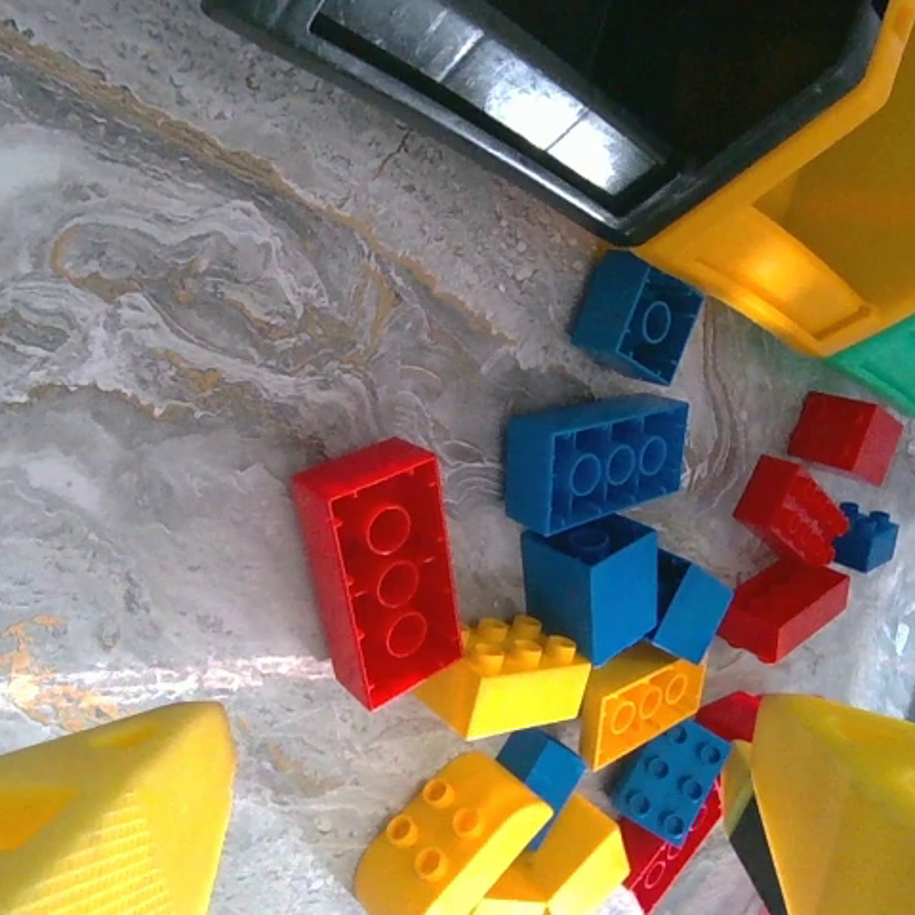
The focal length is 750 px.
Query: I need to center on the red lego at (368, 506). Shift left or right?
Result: With the gripper as reference, the red lego at (368, 506) sits to the left.
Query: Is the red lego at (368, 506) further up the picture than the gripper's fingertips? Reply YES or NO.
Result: YES.
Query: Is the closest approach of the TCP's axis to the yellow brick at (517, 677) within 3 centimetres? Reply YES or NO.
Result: NO
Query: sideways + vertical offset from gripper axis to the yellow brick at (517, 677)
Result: In the gripper's frame, pointing the fingers straight at the yellow brick at (517, 677) calls for a shift of 0.9 centimetres right and 8.0 centimetres down.
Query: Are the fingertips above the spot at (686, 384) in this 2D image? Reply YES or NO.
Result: NO.
